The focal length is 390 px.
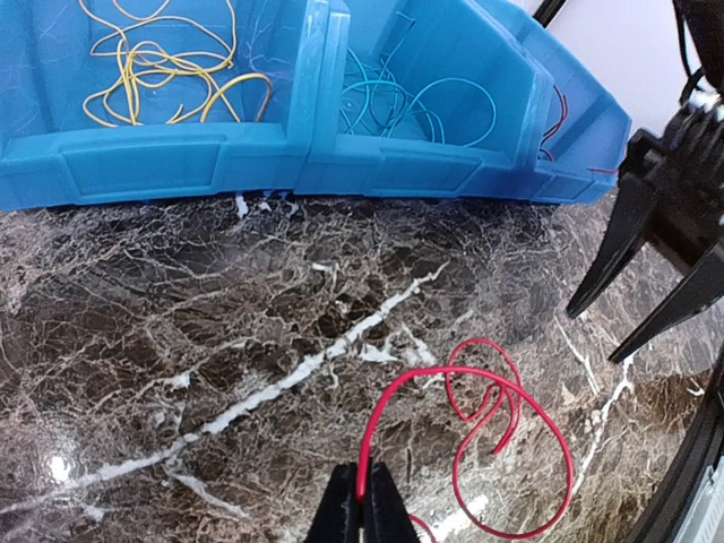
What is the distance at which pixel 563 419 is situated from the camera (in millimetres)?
217

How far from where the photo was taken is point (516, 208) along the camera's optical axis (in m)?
0.31

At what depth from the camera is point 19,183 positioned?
0.404 feet

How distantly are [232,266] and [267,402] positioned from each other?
0.233 feet

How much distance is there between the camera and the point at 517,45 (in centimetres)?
22.2

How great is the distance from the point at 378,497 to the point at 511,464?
0.15m

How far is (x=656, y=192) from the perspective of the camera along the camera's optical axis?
0.14m

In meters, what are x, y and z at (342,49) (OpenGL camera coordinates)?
(-0.005, 0.100, -0.154)

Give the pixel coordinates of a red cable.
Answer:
(509, 413)

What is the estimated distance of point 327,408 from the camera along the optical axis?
172mm

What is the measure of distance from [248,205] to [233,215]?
0.01m

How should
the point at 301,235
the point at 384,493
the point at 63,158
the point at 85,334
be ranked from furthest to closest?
the point at 301,235, the point at 85,334, the point at 63,158, the point at 384,493

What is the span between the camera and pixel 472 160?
8.77 inches

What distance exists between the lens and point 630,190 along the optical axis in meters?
0.15

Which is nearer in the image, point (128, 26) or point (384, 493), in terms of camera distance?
point (384, 493)

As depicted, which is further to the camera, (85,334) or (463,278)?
(463,278)

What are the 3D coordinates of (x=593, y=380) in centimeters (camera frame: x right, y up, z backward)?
(18.0, -8.0, -24.5)

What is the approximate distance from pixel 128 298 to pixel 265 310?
0.07 metres
